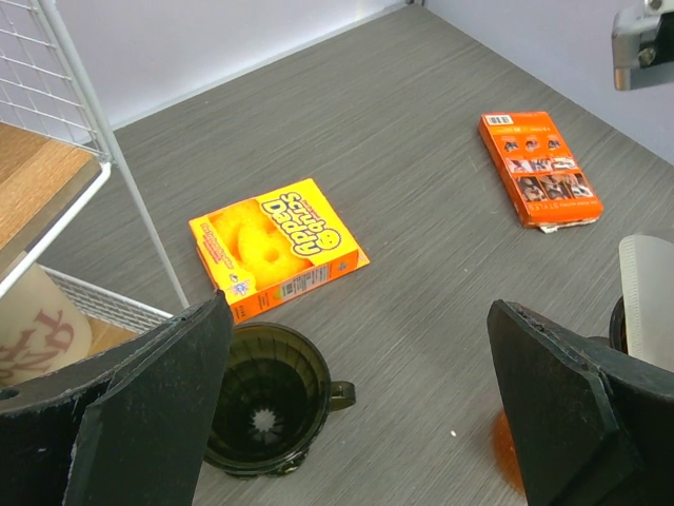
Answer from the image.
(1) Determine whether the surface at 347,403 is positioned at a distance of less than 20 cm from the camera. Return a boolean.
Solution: false
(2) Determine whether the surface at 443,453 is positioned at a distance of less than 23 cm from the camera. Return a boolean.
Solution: false
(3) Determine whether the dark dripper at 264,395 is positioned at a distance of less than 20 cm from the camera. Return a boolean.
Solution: false
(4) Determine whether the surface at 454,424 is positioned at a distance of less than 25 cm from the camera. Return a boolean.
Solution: false
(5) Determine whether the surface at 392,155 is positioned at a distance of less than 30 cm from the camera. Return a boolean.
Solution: false
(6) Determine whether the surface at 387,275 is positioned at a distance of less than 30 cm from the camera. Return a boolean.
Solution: false
